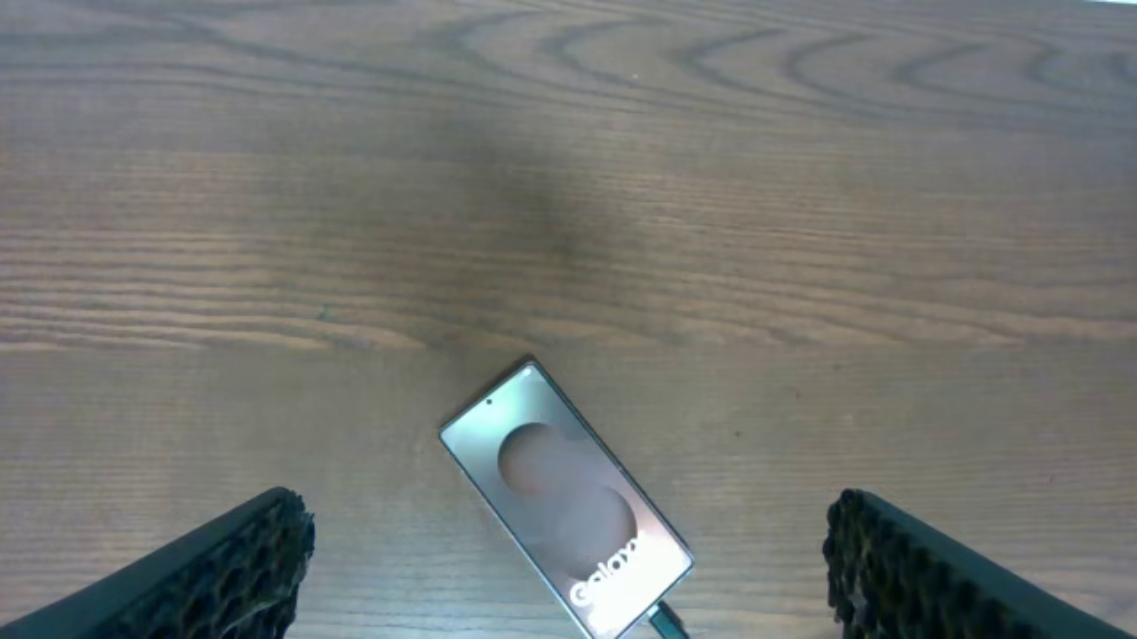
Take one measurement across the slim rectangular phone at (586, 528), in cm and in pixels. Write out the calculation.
Physical size ≈ 16.3 cm
Opposite edges: (479, 397), (651, 608)
Size in the image = sqrt((651 - 479)^2 + (608 - 397)^2) = 272 px
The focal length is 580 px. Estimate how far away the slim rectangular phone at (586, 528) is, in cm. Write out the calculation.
Distance from the camera = focal length * physical size / size in the image = 580 * 16.3 / 272 = 34.8 cm
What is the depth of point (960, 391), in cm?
41.9
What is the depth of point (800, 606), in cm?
35.9
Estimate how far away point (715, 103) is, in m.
0.470
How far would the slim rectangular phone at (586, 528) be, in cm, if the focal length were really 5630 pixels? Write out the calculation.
Distance from the camera = focal length * physical size / size in the image = 5630 * 16.3 / 272 = 337.4 cm
